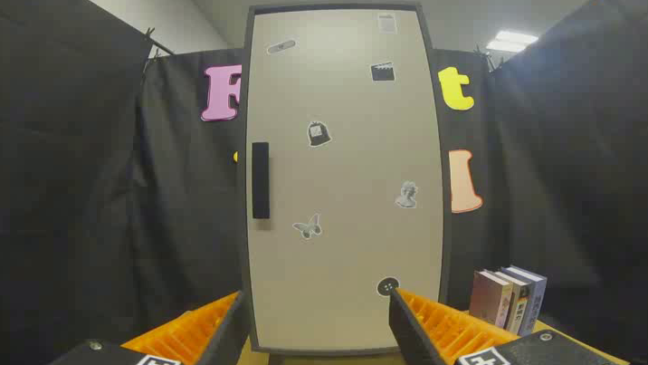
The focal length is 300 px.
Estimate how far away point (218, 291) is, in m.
1.132
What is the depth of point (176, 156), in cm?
127.0
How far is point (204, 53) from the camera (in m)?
1.385
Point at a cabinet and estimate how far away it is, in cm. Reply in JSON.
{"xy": [343, 180], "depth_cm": 48.5}
